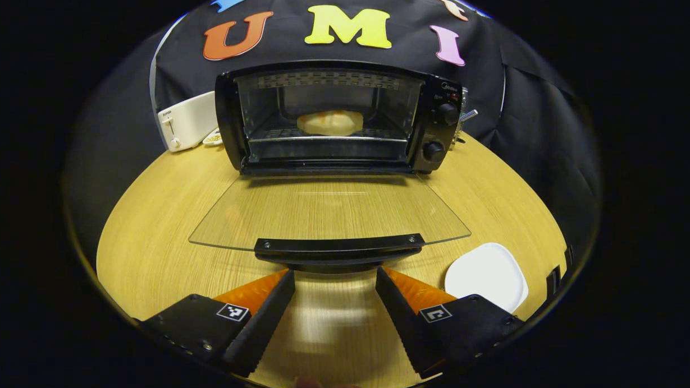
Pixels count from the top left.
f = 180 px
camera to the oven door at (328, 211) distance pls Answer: ~8.3 in
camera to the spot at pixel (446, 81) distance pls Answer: ~6.3 in
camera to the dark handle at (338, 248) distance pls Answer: ~4.6 in
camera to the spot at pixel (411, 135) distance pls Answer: ~9.1 in
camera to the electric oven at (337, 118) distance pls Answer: ~8.4 in
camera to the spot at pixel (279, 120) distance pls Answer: ~13.6 in
